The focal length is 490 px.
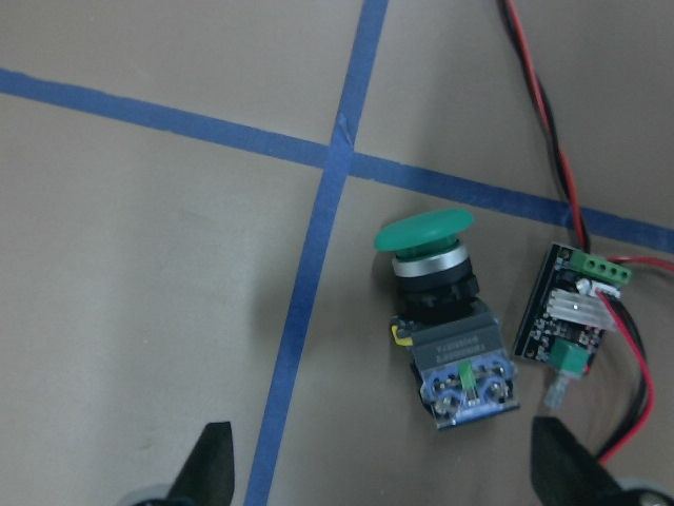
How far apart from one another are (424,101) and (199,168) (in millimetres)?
98

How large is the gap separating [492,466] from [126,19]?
0.246 m

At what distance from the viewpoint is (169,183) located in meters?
0.205

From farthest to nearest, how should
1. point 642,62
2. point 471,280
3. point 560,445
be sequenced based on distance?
point 642,62
point 471,280
point 560,445

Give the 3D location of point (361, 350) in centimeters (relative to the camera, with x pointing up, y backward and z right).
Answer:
(-4.1, -21.2, 0.9)

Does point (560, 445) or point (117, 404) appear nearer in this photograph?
point (560, 445)

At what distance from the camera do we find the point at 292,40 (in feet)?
0.657

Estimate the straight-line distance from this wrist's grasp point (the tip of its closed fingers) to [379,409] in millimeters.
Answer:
55

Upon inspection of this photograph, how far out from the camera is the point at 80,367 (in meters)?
0.212

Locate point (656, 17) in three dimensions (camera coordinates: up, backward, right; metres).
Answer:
(0.098, -0.201, 0.131)

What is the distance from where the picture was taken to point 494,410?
0.608 ft

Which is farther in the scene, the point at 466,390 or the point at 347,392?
the point at 347,392

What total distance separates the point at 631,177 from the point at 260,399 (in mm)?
184

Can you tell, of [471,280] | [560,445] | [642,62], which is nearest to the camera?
[560,445]

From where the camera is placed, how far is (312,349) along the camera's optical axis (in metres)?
0.212

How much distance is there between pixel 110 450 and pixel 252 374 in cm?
7.2

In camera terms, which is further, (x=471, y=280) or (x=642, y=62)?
(x=642, y=62)

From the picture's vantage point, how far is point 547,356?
0.680 ft

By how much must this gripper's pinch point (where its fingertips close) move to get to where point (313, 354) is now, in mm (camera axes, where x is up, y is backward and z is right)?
(14, -52, -24)

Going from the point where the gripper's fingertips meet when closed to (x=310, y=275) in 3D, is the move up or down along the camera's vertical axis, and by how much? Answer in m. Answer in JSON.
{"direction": "up", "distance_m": 0.049}

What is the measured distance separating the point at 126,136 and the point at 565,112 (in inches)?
7.19

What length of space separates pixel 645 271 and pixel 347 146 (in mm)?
138

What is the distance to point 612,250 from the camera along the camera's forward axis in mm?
208

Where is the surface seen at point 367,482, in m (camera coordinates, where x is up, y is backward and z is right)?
(-0.101, -0.217, 0.012)

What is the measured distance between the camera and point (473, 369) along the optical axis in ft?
0.600

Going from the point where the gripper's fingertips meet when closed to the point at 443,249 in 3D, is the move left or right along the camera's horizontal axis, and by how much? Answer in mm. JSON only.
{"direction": "right", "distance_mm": 25}

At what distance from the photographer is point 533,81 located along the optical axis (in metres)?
0.198
